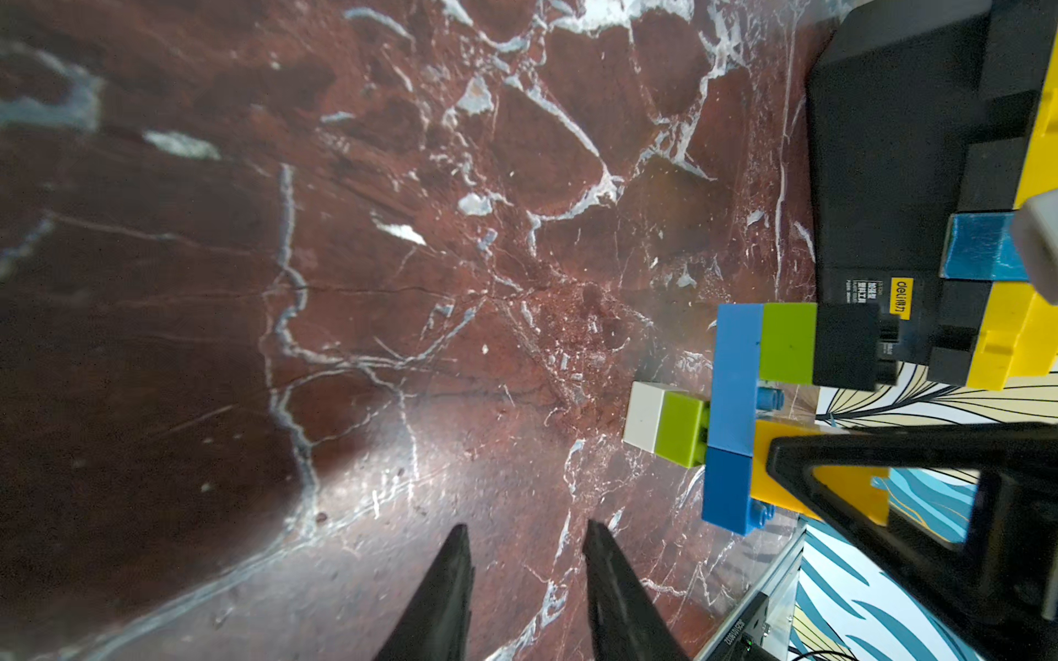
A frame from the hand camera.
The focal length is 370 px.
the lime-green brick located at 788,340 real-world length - 3.2 centimeters
